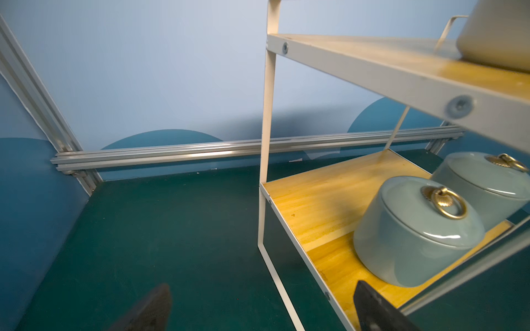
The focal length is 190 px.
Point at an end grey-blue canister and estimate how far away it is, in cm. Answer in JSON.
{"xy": [420, 226], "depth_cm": 14.1}
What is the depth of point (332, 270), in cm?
19.3
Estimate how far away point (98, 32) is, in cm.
33.4
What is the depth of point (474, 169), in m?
0.193
